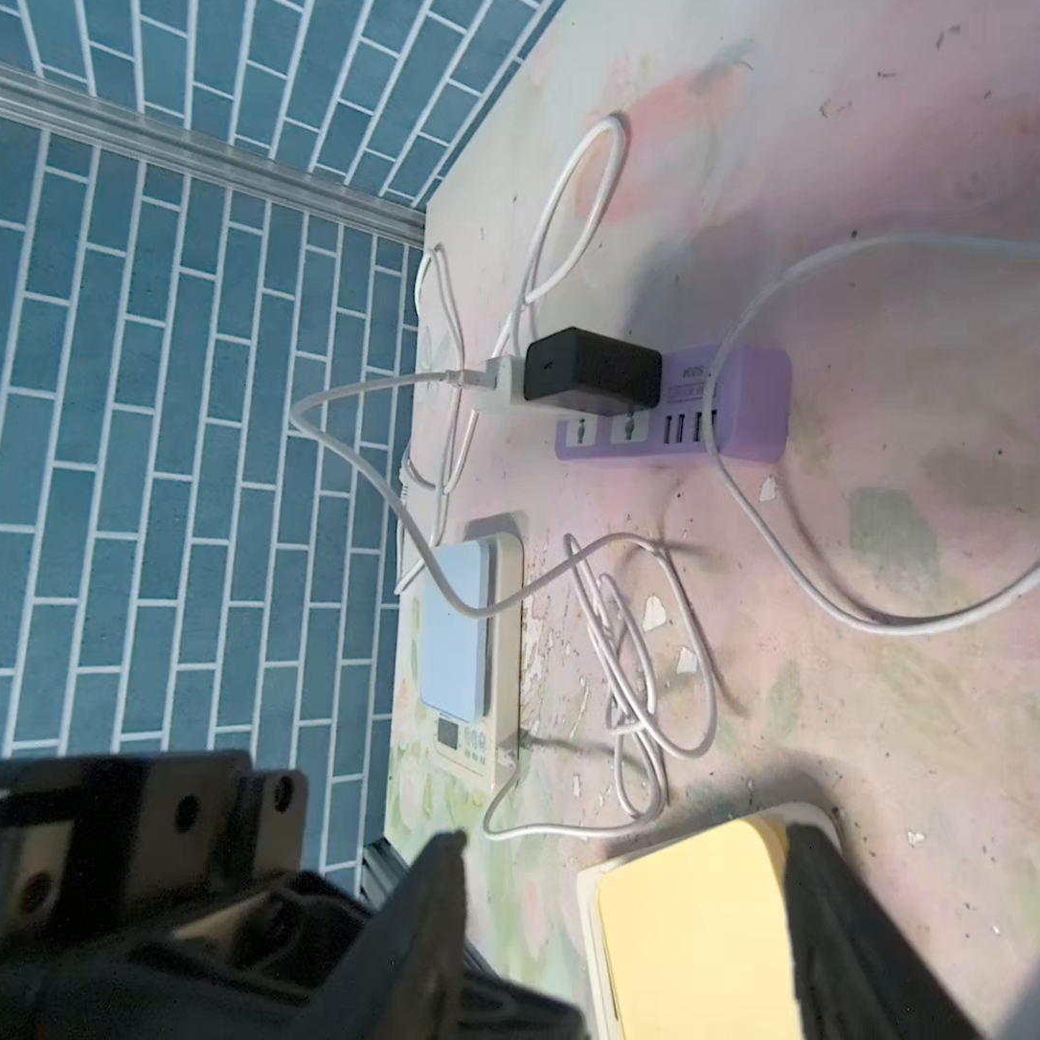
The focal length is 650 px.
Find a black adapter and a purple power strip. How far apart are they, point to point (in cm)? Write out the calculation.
Black adapter: pixel (585, 372), depth: about 29.7 cm
Purple power strip: pixel (662, 431), depth: about 31.5 cm
Gap in the image plane: about 4.4 cm
Depth gap = 31.5 - 29.7 = 1.8 cm
Total distance = sqrt(gap in the image plane^2 + depth gap^2) = sqrt(4.4^2 + 1.8^2) = 4.8 cm
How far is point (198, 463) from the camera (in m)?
0.706
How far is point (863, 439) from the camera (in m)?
0.257
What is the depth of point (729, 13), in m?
0.357
